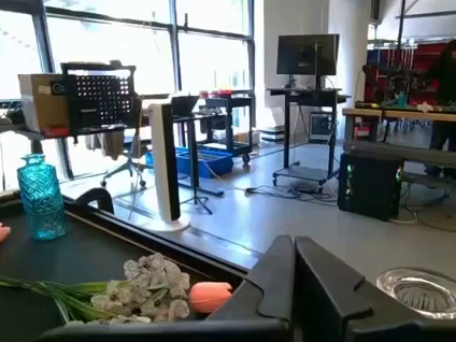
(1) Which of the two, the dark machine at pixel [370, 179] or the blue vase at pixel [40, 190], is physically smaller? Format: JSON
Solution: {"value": "blue vase"}
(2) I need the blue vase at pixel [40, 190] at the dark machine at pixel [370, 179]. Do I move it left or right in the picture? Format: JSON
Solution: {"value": "right"}
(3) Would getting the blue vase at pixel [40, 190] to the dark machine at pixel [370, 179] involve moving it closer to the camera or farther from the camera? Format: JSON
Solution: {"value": "farther"}
